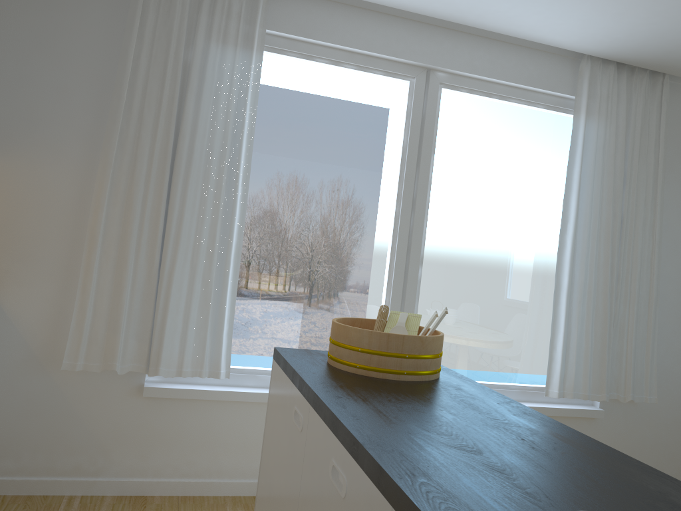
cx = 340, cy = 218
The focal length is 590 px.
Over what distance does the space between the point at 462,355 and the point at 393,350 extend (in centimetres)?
190

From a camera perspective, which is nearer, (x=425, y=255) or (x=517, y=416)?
(x=517, y=416)

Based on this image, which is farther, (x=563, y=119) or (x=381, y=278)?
(x=563, y=119)

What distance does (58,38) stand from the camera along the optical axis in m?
2.89

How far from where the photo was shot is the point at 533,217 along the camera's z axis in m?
3.70

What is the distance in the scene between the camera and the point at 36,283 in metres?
2.84

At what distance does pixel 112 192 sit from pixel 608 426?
3252 mm

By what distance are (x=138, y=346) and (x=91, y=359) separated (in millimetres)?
219

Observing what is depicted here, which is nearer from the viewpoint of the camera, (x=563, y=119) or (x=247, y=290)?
(x=247, y=290)

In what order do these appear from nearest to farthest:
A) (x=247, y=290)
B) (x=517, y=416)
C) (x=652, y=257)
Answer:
(x=517, y=416), (x=247, y=290), (x=652, y=257)

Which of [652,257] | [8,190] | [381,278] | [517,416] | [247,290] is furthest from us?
[652,257]

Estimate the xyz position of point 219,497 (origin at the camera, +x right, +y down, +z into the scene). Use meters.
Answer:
(-0.62, 1.43, 3.02)

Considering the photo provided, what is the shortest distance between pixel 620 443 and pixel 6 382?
3.54 metres

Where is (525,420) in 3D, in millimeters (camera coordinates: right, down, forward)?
(459, 504, 1464)

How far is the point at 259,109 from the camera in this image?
325 cm

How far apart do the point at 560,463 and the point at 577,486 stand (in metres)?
0.12

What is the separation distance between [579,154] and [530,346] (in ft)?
4.02

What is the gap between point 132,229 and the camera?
2870mm

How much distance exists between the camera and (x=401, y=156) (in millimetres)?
3453

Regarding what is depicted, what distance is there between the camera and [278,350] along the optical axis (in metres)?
2.04

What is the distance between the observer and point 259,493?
6.67 ft

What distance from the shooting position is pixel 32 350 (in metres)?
2.83

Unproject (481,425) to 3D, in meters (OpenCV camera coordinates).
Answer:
(0.33, 0.48, 1.37)
